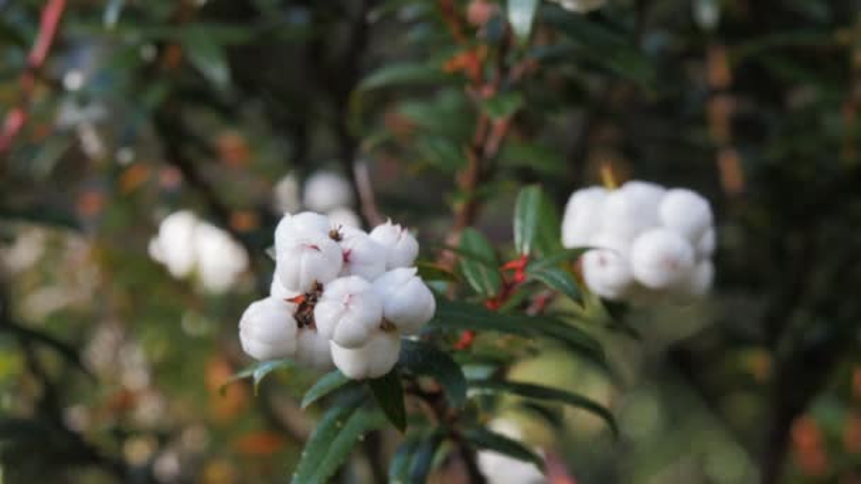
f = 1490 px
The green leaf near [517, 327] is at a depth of 8.8 inches.
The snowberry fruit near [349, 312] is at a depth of 7.9 inches.
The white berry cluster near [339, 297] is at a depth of 8.0 inches.
